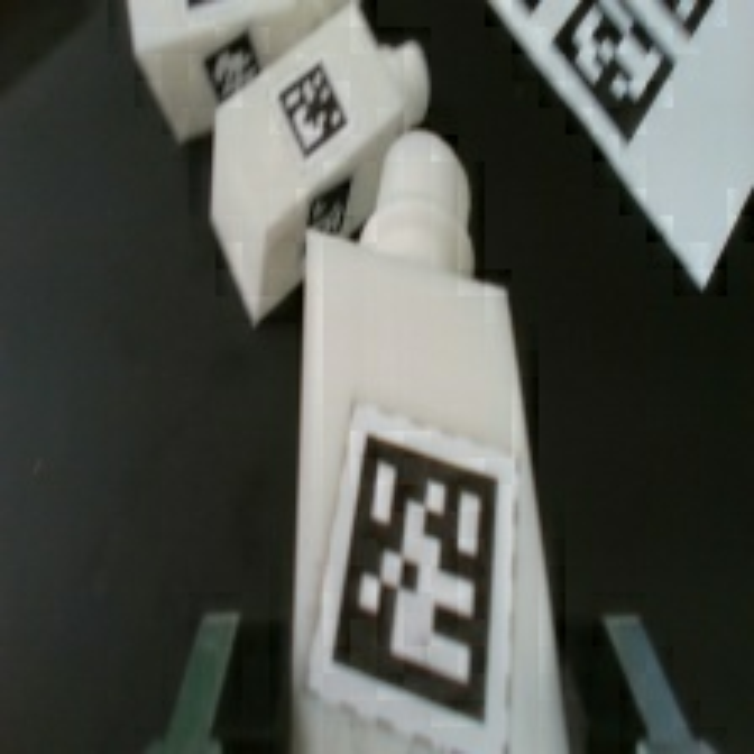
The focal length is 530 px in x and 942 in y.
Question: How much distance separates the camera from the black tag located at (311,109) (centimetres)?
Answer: About 20.1 centimetres.

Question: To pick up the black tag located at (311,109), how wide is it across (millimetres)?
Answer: I'd put it at 18 millimetres.

